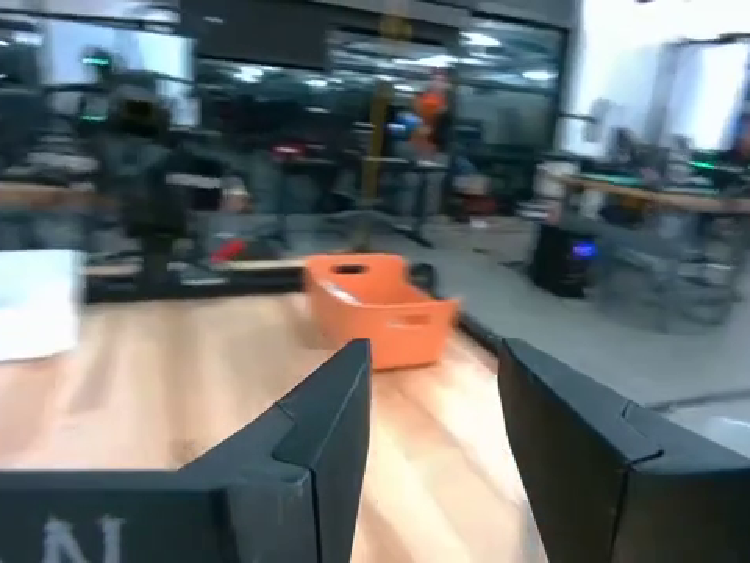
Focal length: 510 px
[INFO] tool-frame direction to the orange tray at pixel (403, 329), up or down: down
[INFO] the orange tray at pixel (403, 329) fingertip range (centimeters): 42.6
